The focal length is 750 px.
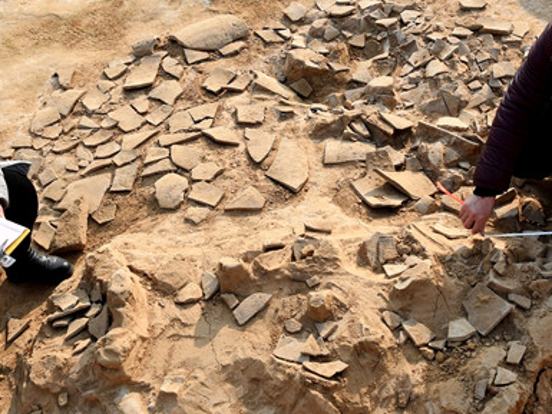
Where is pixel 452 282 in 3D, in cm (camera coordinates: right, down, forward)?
(79, 34, 335)

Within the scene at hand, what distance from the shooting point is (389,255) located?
3445mm

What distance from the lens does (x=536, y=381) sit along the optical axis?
122 inches

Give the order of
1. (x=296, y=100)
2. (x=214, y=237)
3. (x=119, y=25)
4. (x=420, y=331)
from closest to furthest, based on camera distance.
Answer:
1. (x=420, y=331)
2. (x=214, y=237)
3. (x=296, y=100)
4. (x=119, y=25)

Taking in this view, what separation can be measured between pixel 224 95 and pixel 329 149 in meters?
0.93

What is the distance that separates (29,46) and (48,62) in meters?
0.33

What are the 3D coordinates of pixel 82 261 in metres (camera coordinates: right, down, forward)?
(-1.06, 0.30, 4.14)

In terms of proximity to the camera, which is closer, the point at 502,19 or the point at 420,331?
the point at 420,331

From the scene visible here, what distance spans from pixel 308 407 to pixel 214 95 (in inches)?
94.6

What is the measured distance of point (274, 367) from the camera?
10.4 ft

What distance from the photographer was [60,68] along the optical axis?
556 centimetres

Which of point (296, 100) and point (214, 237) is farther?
point (296, 100)

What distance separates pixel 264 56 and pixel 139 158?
124cm

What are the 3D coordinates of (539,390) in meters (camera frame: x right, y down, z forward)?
(1.11, 0.77, 3.07)

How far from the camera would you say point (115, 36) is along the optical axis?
230 inches

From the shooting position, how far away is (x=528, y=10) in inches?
220

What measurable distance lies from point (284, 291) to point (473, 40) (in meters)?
2.49

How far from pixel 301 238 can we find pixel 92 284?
1051mm

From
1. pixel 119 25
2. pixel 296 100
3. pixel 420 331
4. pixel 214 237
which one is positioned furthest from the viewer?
pixel 119 25

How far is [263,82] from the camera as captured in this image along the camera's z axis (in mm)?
4854

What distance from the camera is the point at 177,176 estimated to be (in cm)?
428

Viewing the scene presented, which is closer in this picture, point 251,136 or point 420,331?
point 420,331

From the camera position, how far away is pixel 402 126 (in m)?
4.34
